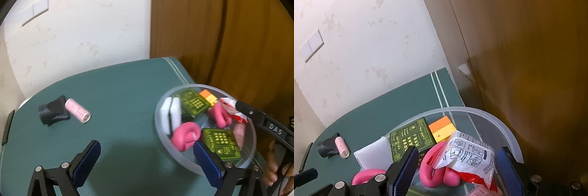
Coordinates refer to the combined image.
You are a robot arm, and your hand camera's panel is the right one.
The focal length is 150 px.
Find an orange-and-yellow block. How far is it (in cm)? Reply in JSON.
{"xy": [442, 130], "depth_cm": 19.7}
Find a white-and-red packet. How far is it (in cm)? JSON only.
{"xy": [471, 158], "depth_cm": 12.7}
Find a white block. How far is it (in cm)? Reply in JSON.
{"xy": [375, 155], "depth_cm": 18.0}
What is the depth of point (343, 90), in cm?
56.3
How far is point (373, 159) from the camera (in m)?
0.176
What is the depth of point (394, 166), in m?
0.084
